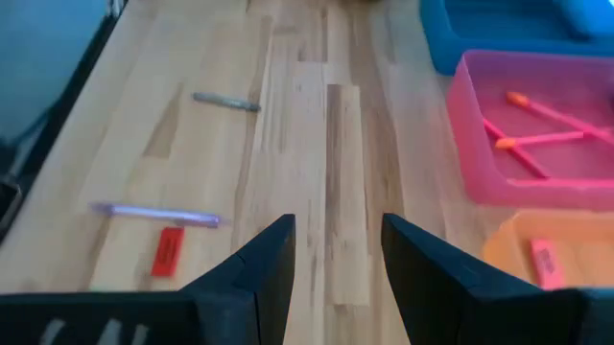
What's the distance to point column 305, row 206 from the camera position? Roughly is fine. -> 0.34 metres
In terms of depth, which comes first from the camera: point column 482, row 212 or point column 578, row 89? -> point column 482, row 212
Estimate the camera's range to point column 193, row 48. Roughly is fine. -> 0.44 metres
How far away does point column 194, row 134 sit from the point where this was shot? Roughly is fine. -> 0.37 metres
